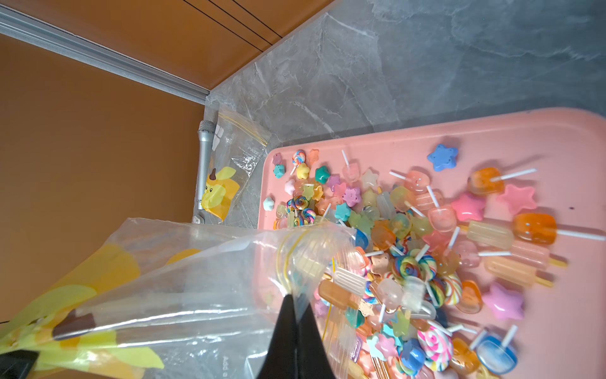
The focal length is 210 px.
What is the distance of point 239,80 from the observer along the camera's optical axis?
0.545 metres

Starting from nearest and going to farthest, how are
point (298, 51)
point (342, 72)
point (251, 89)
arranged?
point (342, 72)
point (298, 51)
point (251, 89)

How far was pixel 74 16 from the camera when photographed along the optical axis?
18.24 inches

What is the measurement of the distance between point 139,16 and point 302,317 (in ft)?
2.039

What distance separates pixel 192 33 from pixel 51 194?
498mm

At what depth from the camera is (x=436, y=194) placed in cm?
20.6

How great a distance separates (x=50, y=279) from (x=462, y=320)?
83.1 centimetres

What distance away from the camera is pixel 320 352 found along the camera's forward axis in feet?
0.208

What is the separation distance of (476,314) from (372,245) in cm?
9.5

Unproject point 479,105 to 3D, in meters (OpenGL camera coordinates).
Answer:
(0.166, 0.067, -0.192)

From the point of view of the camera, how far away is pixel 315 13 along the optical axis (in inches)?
15.30

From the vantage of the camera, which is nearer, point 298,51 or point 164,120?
point 298,51

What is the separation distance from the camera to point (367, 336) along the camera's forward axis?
233 millimetres

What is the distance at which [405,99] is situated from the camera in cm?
24.1

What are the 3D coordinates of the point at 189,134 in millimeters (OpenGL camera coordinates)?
(-364, 161, -722)

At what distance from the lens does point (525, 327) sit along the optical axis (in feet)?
0.518

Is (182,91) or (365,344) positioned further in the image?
(182,91)

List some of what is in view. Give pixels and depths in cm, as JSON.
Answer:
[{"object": "empty printed bag", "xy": [229, 177], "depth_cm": 44.5}]
